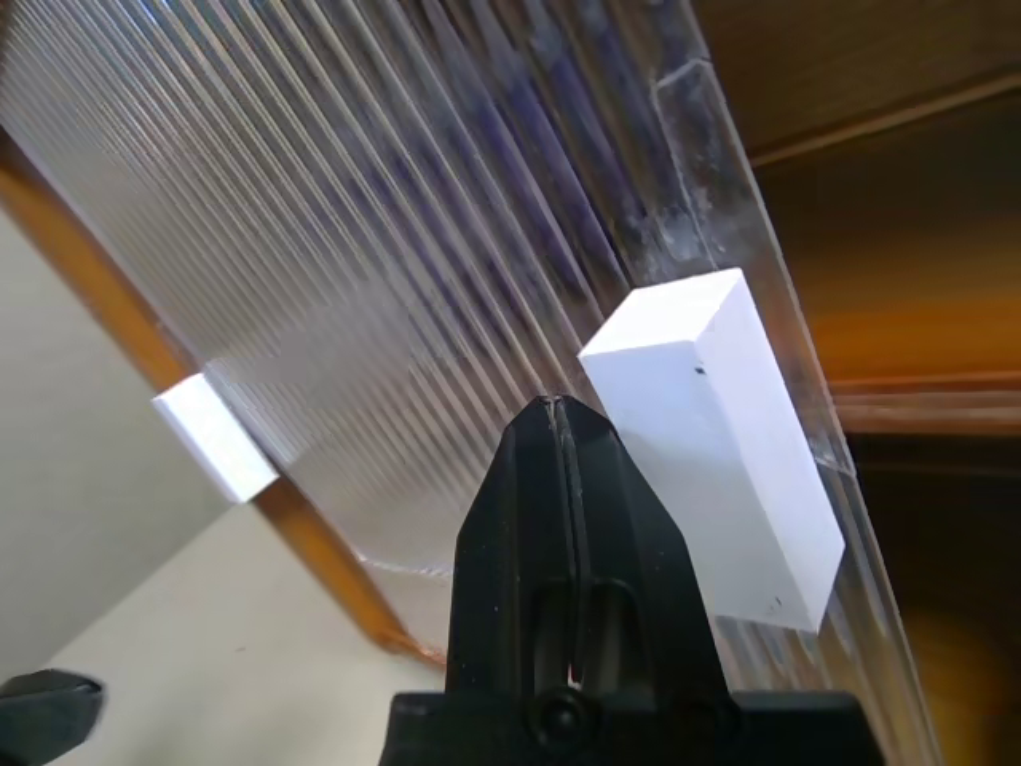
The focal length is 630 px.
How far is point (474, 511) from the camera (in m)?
0.083
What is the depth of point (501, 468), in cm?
8.7
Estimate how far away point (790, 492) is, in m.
0.094
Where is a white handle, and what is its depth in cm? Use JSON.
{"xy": [713, 436], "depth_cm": 8.9}
